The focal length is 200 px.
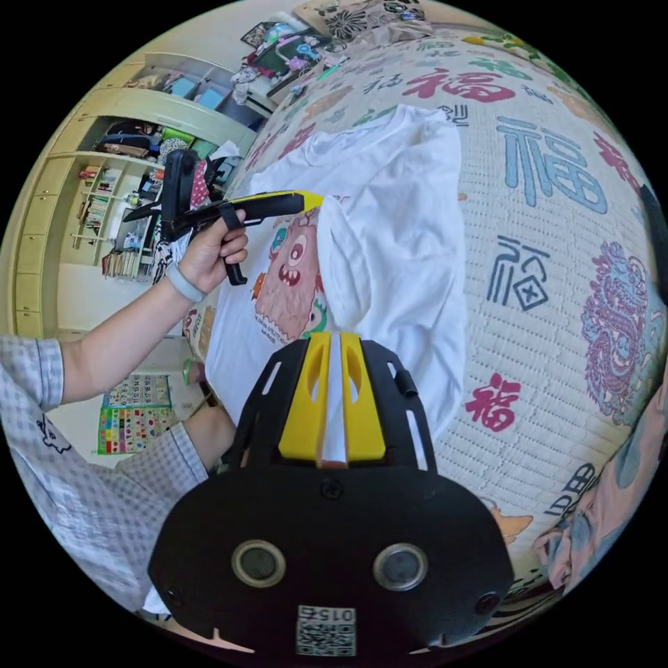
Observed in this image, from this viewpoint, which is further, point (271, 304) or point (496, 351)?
point (271, 304)

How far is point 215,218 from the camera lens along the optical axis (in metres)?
0.181

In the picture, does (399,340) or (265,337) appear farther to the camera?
(265,337)

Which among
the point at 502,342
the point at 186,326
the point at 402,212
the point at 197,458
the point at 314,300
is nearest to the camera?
the point at 502,342

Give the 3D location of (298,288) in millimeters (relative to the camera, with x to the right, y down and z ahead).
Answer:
(-55, -78, 282)

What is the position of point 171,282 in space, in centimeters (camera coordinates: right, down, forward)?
(-20.7, -7.3, 19.0)

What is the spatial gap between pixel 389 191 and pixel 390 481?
271 millimetres

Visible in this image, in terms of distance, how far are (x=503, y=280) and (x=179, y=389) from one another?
231.3 cm

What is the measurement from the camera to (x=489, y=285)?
5.44 inches

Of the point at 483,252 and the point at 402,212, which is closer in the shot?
the point at 483,252

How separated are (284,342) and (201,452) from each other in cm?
45.5

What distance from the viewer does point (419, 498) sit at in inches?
1.61

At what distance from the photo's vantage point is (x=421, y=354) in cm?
17.8

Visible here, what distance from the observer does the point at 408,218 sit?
0.582ft

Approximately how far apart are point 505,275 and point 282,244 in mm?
332

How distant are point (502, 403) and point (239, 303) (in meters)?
0.478

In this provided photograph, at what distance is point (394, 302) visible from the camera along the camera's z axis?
0.184 m

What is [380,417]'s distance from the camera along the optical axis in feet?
0.230

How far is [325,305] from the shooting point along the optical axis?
0.247 metres

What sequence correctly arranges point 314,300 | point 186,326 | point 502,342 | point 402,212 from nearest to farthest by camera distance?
point 502,342 → point 402,212 → point 314,300 → point 186,326

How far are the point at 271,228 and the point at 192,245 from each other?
0.661 feet

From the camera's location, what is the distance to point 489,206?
5.08 inches

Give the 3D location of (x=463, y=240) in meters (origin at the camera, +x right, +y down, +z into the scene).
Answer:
(0.123, -0.096, 0.150)
